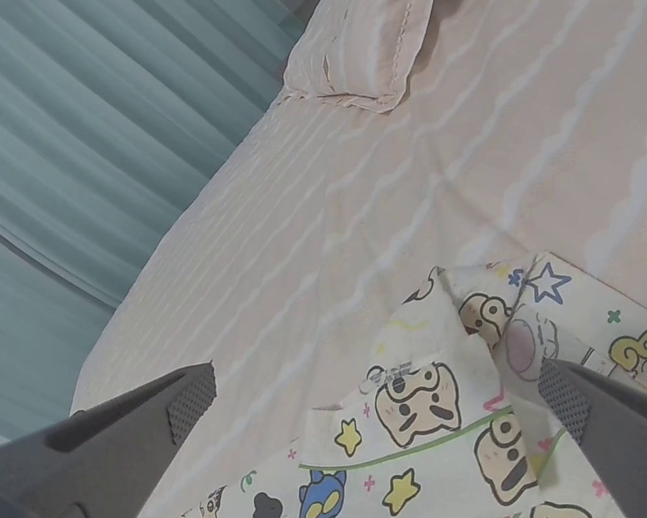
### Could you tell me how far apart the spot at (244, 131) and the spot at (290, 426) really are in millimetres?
1469

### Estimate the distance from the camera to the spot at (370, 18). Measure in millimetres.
440

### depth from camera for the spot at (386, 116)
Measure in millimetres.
432

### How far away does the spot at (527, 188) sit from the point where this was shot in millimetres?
213

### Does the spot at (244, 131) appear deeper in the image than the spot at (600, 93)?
yep

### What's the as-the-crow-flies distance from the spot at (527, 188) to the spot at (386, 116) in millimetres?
270

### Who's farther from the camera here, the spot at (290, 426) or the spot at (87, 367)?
spot at (87, 367)

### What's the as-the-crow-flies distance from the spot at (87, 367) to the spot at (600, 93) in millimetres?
1860

